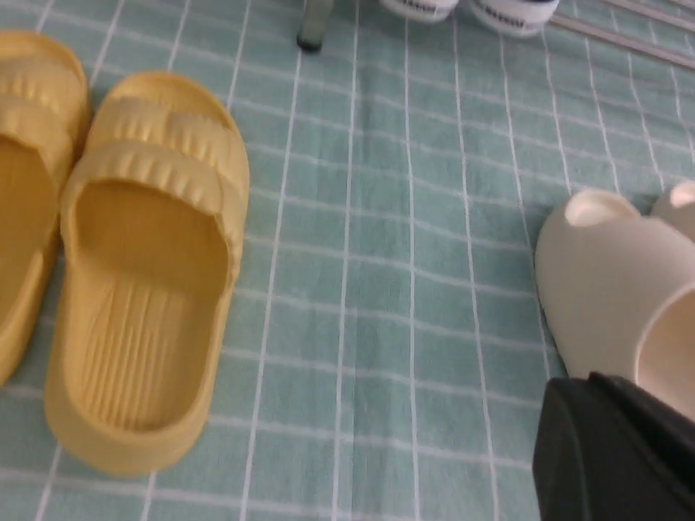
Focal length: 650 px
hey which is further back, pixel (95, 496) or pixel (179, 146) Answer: pixel (179, 146)
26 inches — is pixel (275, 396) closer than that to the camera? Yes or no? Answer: Yes.
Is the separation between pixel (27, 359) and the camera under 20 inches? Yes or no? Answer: Yes.
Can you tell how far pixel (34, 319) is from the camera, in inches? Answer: 13.6
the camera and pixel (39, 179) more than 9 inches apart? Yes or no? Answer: Yes.
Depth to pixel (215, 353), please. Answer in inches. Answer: 13.7
